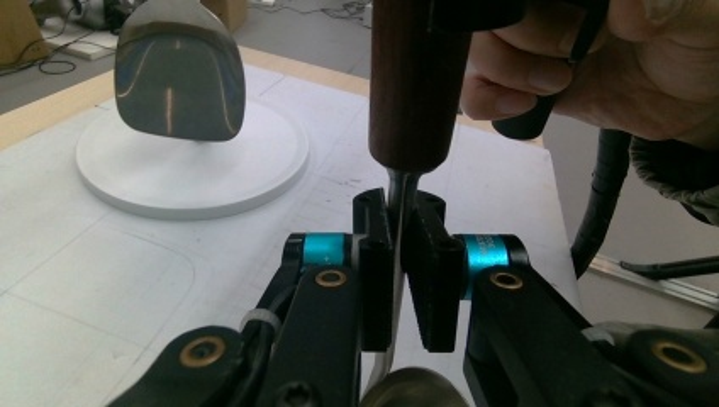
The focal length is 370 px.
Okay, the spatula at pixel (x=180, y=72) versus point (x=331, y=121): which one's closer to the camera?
The spatula at pixel (x=180, y=72) is in front.
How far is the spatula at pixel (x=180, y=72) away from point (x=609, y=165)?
~11.5 inches
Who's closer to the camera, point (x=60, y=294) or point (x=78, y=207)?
It's point (x=60, y=294).
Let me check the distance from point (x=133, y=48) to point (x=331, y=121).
That's roughly 9.3 inches.
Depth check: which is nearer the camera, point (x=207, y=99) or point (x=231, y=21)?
It looks like point (x=207, y=99) is nearer.
